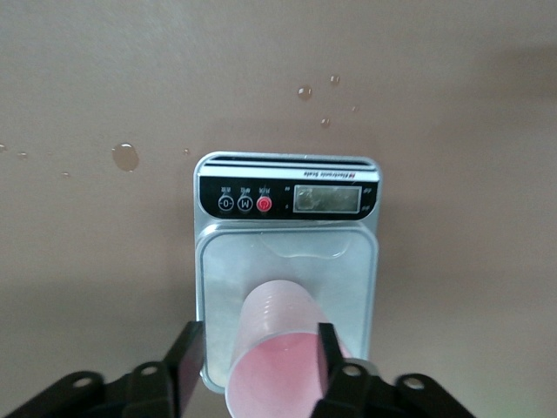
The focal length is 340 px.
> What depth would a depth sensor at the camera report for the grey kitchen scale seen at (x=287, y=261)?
0.266 m.
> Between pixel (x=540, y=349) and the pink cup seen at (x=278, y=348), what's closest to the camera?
The pink cup seen at (x=278, y=348).
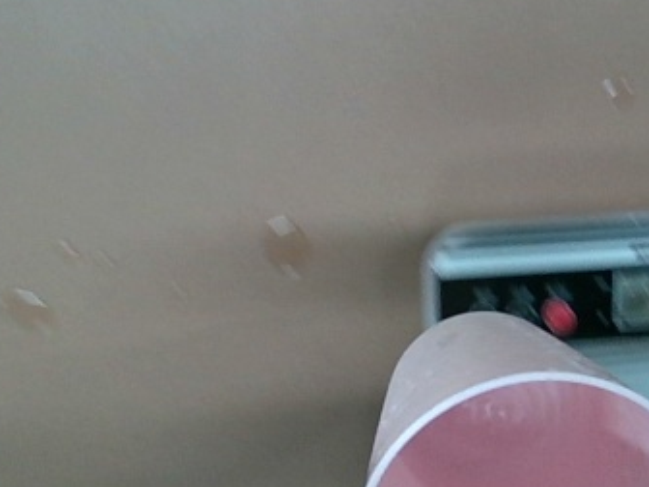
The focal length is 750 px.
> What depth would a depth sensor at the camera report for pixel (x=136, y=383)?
0.318 m.
